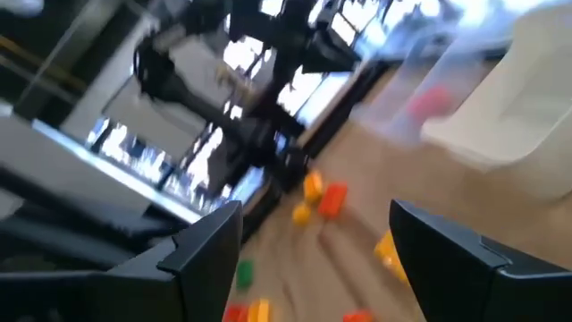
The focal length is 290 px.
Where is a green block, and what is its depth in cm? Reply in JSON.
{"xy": [245, 269], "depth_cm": 64.3}
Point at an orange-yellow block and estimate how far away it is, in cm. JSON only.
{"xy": [313, 182], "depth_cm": 63.1}
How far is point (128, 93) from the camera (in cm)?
321.5
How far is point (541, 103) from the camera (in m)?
0.355
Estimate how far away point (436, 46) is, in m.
0.565
